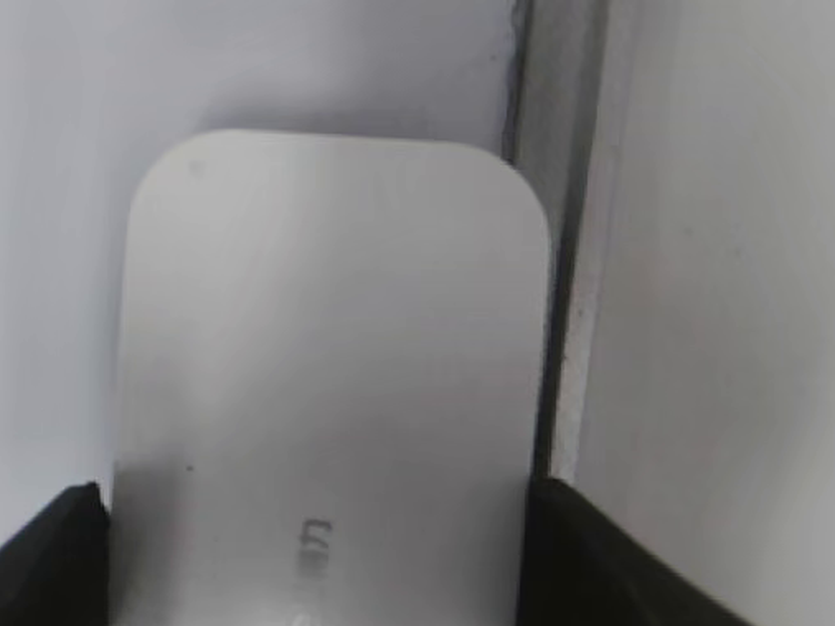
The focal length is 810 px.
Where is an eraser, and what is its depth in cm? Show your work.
Location: (332, 479)
Opposite edges: (116, 457), (526, 484)
Apparent size = sqrt((526 - 116)**2 + (484 - 457)**2) = 411 px
Physical size ~ 5.8 cm
Depth = focal length * physical size / apparent size = 810 * 5.8 / 411 = 11.4 cm
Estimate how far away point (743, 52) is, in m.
0.15
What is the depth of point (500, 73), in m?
0.15
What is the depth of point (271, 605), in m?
0.11
